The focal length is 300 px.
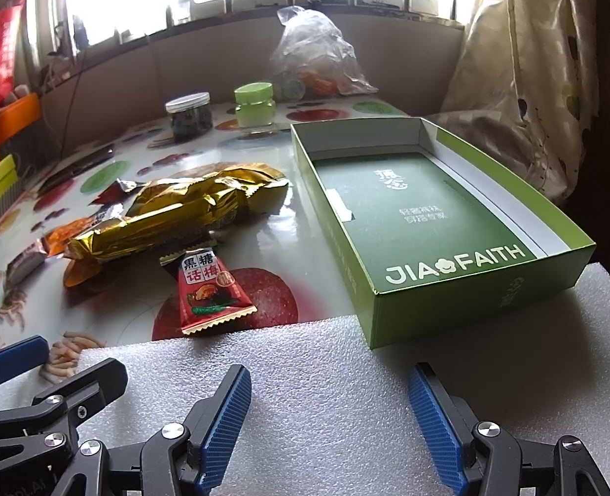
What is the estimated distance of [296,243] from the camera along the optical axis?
19.8 cm

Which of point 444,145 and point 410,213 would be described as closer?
point 410,213

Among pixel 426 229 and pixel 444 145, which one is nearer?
pixel 426 229

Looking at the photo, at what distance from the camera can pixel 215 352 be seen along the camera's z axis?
0.133 meters

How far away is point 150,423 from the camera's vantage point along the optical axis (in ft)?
0.346

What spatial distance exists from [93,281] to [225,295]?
0.406 ft

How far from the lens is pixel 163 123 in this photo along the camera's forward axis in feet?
1.812

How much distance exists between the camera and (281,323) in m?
0.150

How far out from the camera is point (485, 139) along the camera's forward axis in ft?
1.784

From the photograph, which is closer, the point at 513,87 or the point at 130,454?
the point at 130,454

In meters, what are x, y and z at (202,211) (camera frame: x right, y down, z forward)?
(-0.067, -0.025, 0.191)

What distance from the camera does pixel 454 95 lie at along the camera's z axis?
63.0cm

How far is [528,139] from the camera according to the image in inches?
19.31

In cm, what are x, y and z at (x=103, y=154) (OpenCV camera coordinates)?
(-34.6, -17.3, 42.3)

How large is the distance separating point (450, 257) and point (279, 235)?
4.43 inches

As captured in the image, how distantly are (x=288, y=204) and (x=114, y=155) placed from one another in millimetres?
398

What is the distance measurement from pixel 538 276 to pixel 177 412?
0.599 feet
